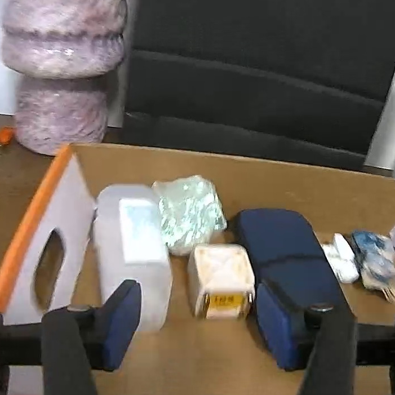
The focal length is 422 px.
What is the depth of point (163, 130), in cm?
40.8
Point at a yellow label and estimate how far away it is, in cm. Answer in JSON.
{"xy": [226, 301], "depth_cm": 27.4}
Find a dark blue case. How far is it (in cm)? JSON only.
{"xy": [290, 253], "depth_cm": 30.0}
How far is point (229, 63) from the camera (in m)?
0.375
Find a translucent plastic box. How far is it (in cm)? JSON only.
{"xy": [131, 253], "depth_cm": 23.6}
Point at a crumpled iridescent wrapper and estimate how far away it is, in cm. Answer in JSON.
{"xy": [190, 211], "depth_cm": 30.4}
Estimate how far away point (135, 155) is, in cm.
33.1
